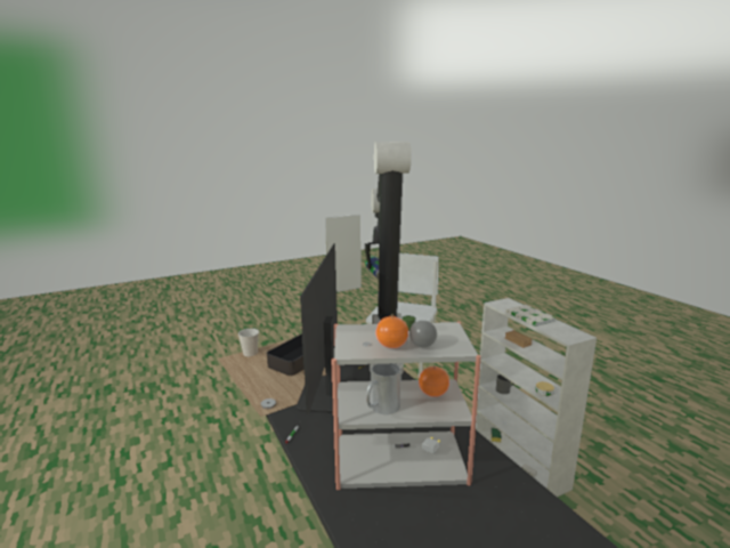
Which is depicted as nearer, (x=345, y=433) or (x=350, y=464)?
(x=350, y=464)

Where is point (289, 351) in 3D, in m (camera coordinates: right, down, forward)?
(-0.311, 0.316, 1.851)

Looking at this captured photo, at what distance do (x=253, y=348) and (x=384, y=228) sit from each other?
2.541ft

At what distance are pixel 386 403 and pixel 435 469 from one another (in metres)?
0.248

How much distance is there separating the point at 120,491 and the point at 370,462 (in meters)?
1.745

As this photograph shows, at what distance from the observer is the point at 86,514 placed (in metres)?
2.151

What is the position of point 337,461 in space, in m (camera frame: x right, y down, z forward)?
(-0.069, 0.467, 1.123)

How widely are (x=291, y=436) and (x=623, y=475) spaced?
1957mm

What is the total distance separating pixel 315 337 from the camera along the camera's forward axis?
1.336 m

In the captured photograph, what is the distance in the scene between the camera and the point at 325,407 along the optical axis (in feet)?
4.847

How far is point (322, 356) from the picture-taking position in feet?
4.781

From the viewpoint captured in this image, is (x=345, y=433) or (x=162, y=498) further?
(x=162, y=498)

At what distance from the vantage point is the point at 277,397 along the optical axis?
1.548m

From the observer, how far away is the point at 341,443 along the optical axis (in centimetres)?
130.0

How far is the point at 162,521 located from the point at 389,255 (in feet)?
5.595

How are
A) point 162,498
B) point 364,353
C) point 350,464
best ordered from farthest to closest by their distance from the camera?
point 162,498
point 350,464
point 364,353

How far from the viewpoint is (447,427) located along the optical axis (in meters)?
1.386

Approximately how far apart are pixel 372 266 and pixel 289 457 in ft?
2.854

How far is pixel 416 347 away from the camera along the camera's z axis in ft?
3.603

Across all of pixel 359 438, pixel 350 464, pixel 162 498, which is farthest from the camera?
pixel 162 498

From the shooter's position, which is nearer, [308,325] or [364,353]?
[364,353]

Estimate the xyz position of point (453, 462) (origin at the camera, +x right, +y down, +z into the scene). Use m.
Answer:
(0.239, 0.510, 1.220)

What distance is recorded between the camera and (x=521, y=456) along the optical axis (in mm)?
2493
